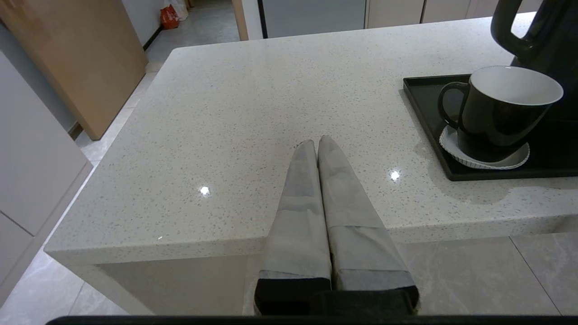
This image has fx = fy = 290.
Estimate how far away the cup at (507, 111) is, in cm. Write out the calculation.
Physical size ≈ 10.5 cm
Edge pixels: (482, 68), (525, 142)
Size in pixels = √((525 − 482)² + (142 − 68)²) = 86 px
Depth = focal length × physical size ÷ size in pixels = 290 × 10.5 ÷ 86 = 35.4 cm
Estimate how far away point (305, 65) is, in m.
0.657
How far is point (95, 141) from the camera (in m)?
2.156
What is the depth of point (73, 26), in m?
1.963
